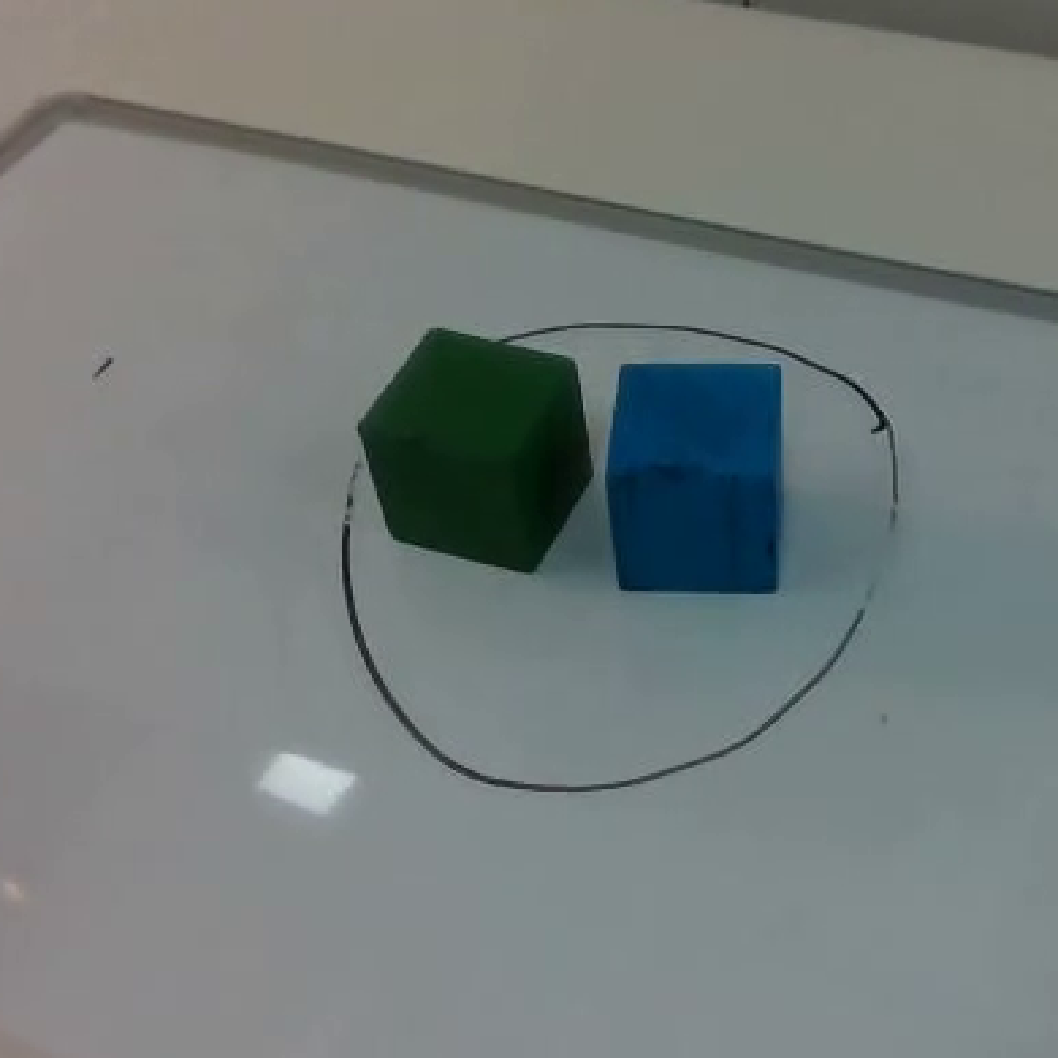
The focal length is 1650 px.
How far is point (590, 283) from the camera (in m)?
0.62
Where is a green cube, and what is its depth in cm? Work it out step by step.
Pixel: (473, 435)
Opposite edges: (451, 555), (498, 346)
Size in pixels = sqrt((498 - 451)^2 + (555 - 346)^2) = 214 px
Actual size ≈ 6.6 cm
Distance = focal length * actual size / size in pixels = 1650 * 6.6 / 214 = 50.9 cm
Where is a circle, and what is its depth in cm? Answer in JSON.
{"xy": [552, 679], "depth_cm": 49.3}
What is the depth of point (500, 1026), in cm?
41.9
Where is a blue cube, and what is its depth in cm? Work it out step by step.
Pixel: (695, 446)
Opposite edges: (693, 364), (693, 590)
Size in pixels = 590 - 364 = 226 px
Actual size ≈ 6.8 cm
Distance = focal length * actual size / size in pixels = 1650 * 6.8 / 226 = 49.6 cm
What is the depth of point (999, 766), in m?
0.47
